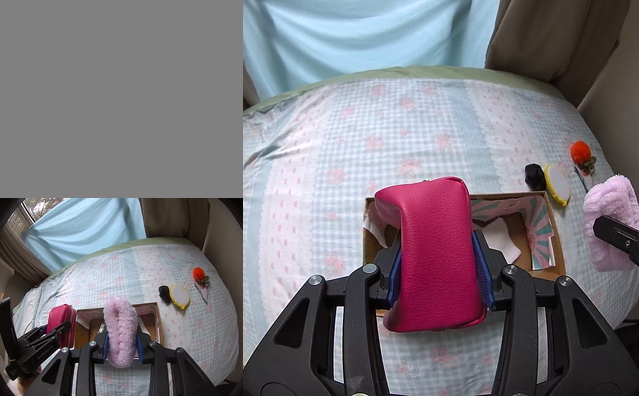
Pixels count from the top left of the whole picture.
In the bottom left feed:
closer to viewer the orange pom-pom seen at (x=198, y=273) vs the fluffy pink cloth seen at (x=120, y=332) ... the fluffy pink cloth
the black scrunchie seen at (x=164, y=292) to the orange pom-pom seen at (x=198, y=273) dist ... 22.3 centimeters
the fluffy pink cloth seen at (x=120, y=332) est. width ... 2.9 centimeters
